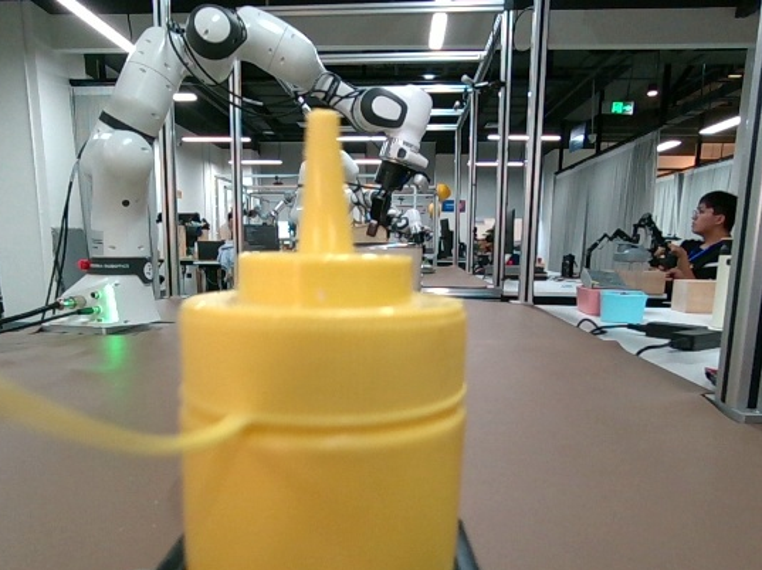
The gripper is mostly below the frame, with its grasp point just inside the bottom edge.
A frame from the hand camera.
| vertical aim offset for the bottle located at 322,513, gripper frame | 0.04 metres up |
